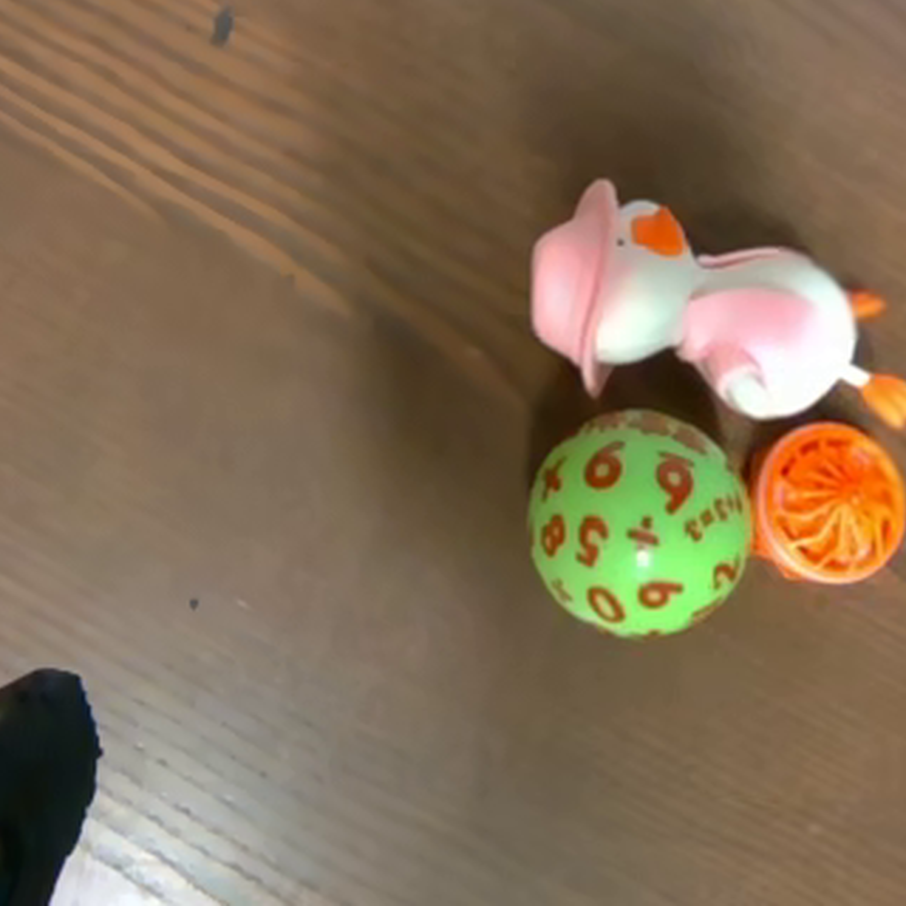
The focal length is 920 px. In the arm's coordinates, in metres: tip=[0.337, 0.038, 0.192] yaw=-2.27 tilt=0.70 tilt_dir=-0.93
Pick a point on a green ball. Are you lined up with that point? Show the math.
Green ball: at (641, 522)
Going straight down, the gripper lands at: (383, 642)
Offset right in the image: about 0.062 m
Offset up in the image: about 0.033 m
Image right, in the arm's axes = (cos(yaw), sin(yaw)) = (cos(-2.27), sin(-2.27)) = (-0.644, -0.765)
Image up, in the arm's axes = (-sin(yaw), cos(yaw)) = (0.765, -0.644)
Move = offset right * image right + offset up * image up = 0.062 * (-0.644, -0.765) + 0.033 * (0.765, -0.644) = (-0.015, -0.069) m
Target = tip + move = (0.337, 0.038) + (-0.015, -0.069) = (0.322, -0.031) m
Distance to move = sqrt((-0.015)^2 + (-0.069)^2) = 0.071 m
Lined up (within 0.02 m)? 0.071 >= 0.02, so no
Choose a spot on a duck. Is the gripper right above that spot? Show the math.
Duck: at (748, 310)
Going straight down, the gripper lands at: (383, 642)
Offset right in the image: about 0.104 m
Offset up in the image: about 0.100 m
Image right, in the arm's axes = (cos(yaw), sin(yaw)) = (cos(-2.27), sin(-2.27)) = (-0.644, -0.765)
Image up, in the arm's axes = (-sin(yaw), cos(yaw)) = (0.765, -0.644)
Move = offset right * image right + offset up * image up = 0.104 * (-0.644, -0.765) + 0.100 * (0.765, -0.644) = (0.010, -0.144) m
Target = tip + move = (0.337, 0.038) + (0.010, -0.144) = (0.347, -0.106) m
Distance to move = sqrt(0.010^2 + (-0.144)^2) = 0.144 m
Lined up (within 0.02 m)? 0.144 >= 0.02, so no
